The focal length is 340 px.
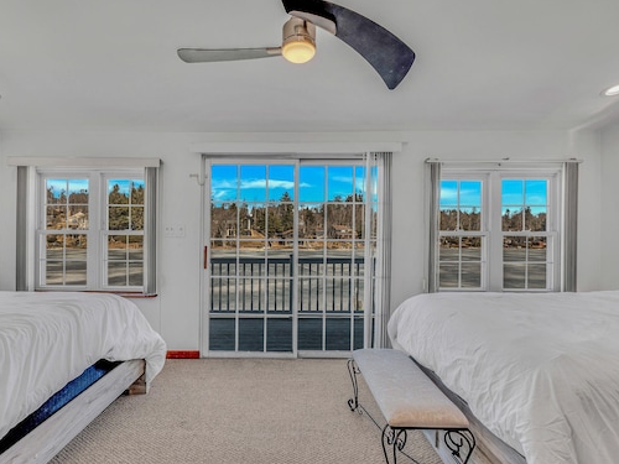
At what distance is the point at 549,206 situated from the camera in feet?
12.2

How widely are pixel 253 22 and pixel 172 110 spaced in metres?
1.42

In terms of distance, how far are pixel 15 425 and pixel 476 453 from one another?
2.07 meters

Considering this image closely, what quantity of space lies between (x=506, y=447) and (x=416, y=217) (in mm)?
2374

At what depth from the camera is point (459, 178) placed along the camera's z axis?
3.72 meters

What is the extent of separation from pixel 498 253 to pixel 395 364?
2.16m

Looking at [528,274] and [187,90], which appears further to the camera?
[528,274]

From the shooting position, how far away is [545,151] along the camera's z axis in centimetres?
357

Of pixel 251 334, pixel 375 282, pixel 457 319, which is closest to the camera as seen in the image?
pixel 457 319

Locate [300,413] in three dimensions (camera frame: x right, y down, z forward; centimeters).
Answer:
(-7, 130, 243)

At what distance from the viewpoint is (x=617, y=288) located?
3.36 meters

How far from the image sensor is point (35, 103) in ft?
9.56

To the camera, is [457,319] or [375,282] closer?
[457,319]

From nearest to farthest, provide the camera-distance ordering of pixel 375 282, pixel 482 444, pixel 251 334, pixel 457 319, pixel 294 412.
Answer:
pixel 482 444 → pixel 457 319 → pixel 294 412 → pixel 375 282 → pixel 251 334

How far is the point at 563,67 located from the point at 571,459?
8.32 feet

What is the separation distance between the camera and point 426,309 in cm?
228

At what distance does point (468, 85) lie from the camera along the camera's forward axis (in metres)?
2.77

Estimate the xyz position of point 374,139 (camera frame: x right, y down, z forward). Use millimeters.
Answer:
(653, -944, 3542)

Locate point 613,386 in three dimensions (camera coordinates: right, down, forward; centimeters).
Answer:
(103, 53, 121)

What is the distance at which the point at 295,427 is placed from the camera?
225 cm

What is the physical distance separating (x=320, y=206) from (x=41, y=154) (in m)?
2.94

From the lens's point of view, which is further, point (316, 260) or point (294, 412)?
point (316, 260)

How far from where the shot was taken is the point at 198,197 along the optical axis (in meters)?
3.49
